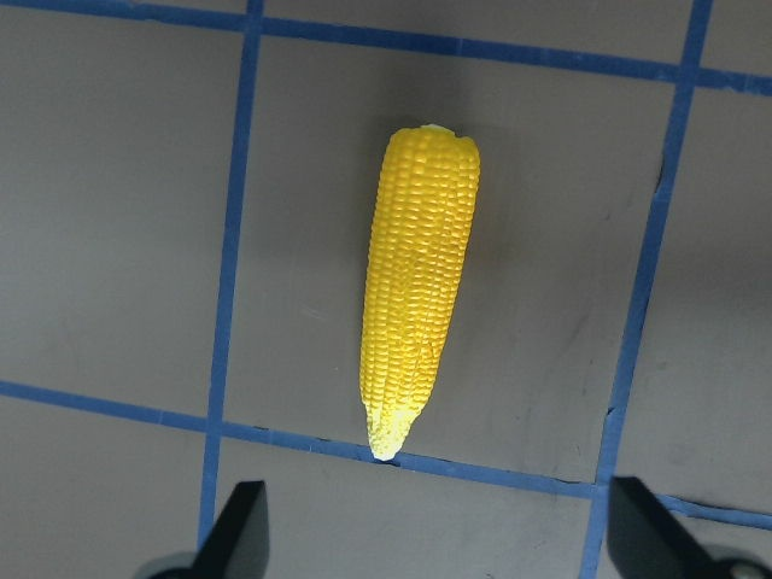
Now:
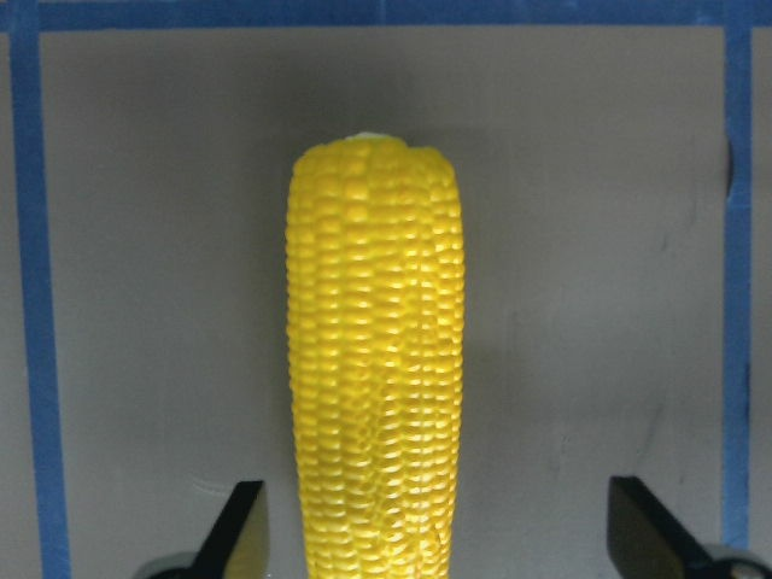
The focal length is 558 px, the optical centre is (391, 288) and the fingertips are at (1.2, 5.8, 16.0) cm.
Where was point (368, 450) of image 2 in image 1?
[403, 293]
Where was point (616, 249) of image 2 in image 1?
[576, 214]
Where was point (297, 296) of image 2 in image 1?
[380, 208]
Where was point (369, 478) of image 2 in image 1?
[401, 308]
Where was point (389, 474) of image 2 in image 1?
[411, 308]
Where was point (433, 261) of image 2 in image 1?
[455, 201]
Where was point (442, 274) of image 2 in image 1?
[458, 209]
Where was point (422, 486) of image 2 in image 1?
[427, 318]
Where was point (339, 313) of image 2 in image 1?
[400, 220]
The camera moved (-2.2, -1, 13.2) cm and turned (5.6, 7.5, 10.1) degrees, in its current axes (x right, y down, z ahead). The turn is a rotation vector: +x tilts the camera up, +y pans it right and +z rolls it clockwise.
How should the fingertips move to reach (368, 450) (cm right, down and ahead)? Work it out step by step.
In image 1: (403, 293)
Lens distortion: small
With the camera's turn undone = (403, 293) rotated by (-5.6, -7.5, -10.1) degrees = (335, 352)
Disparity in y = 352 - 450 = -98 px
Pixels from centre = 352 - 288 = 64 px
Depth = (focal length × move down - pixels from centre × move ahead) / disparity = (558 × (-1) - 64 × 13.2) / (-98) = (-558 - 844.8) / (-98) = -1402.8 / (-98) = 14.3 cm
Right of the camera = (x - centre x) × depth / focal length = (368 - 391) × 14.3 / 558 = -0.6 cm
Down from the camera = (y - centre y) × depth / focal length = (450 - 288) × 14.3 / 558 = 4.2 cm
Offset = (right, down, depth) - fingertips = (-0.6, 4.2, 14.3) - (1.2, 5.8, 16.0) = (-1.8, -1.6, -1.7) cm
Is that point where the fingertips would close? no
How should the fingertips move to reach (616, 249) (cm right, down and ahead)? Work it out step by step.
In image 1: (576, 214)
Lens distortion: small
With the camera's turn undone = (576, 214) rotated by (-5.6, -7.5, -10.1) degrees = (486, 247)
Disparity in x = 486 - 616 = -130 px
Pixels from centre = 486 - 391 = 95 px
Depth = (focal length × move right - pixels from centre × move ahead) / disparity = (558 × (-2.2) - 95 × 13.2) / (-130) = (-1227.6 - 1254) / (-130) = -2481.6 / (-130) = 19.1 cm
Right of the camera = (x - centre x) × depth / focal length = (616 - 391) × 19.1 / 558 = 7.7 cm
Down from the camera = (y - centre y) × depth / focal length = (249 - 288) × 19.1 / 558 = -1.3 cm
Offset = (right, down, depth) - fingertips = (7.7, -1.3, 19.1) - (1.2, 5.8, 16.0) = (6.5, -7.1, 3.1) cm
Is that point where the fingertips would close? no
